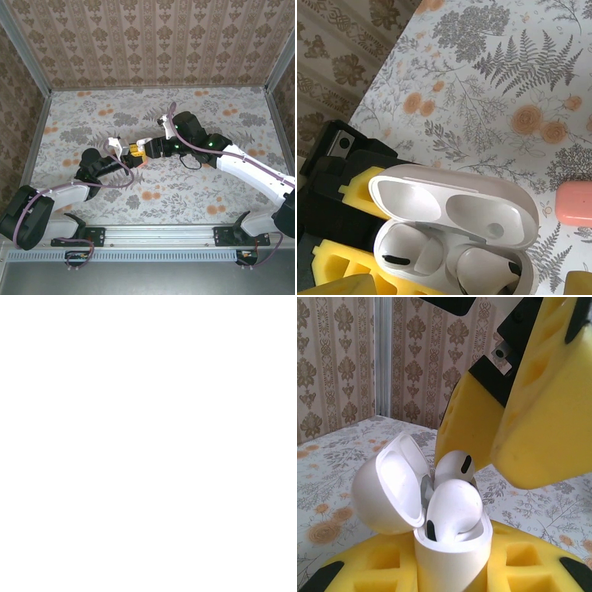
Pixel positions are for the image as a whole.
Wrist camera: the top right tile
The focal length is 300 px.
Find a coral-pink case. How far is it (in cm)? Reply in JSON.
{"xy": [587, 203], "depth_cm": 27.9}
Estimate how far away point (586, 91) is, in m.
0.335
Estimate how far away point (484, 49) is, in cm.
44.4
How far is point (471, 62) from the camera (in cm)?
45.0
